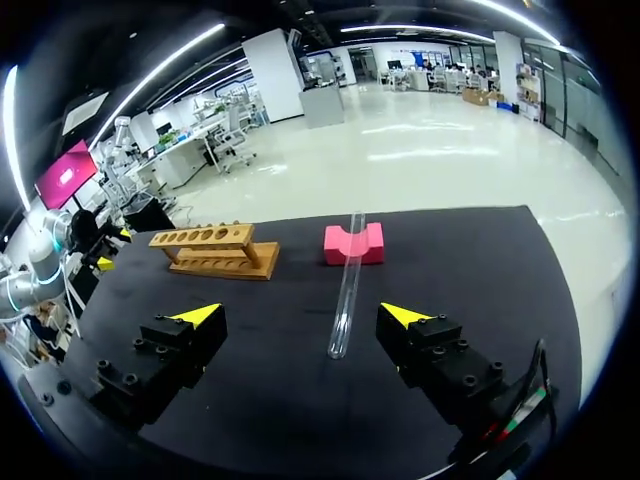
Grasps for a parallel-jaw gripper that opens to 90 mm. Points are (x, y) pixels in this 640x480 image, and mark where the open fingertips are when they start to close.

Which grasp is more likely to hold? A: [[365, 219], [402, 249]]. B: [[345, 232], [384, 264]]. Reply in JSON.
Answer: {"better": "B", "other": "slips"}

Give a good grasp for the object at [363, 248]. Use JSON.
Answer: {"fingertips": [[324, 260], [386, 248]]}

